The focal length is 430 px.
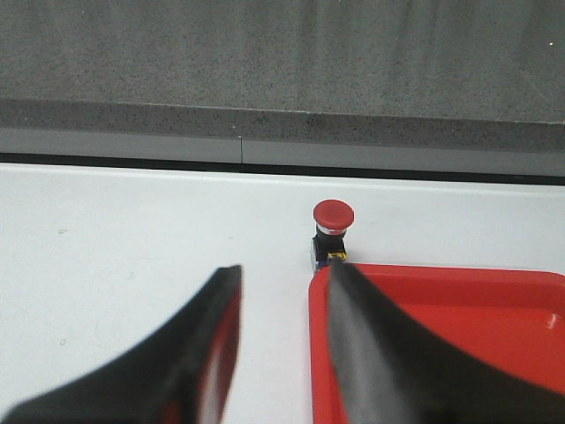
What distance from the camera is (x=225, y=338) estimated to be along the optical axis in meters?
0.092

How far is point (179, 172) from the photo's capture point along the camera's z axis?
1.840 feet

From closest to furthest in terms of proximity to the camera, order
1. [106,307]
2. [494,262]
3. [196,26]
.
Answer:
[106,307], [494,262], [196,26]

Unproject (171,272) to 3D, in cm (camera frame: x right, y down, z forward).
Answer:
(-11.2, 8.1, 43.8)

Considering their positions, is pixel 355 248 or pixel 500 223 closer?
pixel 355 248

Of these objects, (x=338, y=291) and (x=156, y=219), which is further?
(x=156, y=219)

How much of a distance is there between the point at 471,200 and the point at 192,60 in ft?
1.347

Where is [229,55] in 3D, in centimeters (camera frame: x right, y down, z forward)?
(-7.7, -19.4, 61.5)

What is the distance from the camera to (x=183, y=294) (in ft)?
1.370

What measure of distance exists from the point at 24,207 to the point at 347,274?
0.503 meters

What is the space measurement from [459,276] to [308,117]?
0.235m

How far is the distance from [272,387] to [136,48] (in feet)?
1.615

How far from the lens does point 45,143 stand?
55.0 centimetres

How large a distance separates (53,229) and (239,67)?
11.97 inches

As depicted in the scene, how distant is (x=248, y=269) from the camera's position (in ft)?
1.454

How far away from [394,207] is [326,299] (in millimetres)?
191

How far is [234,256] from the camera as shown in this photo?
456mm

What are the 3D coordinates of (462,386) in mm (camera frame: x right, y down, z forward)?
(27, 29, 65)

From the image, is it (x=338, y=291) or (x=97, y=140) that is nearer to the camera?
(x=338, y=291)

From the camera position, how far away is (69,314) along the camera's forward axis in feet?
1.300

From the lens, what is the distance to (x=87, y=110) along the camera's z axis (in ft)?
1.666

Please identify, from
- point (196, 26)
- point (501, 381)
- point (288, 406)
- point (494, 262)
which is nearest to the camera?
point (501, 381)

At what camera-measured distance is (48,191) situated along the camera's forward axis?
1.719ft
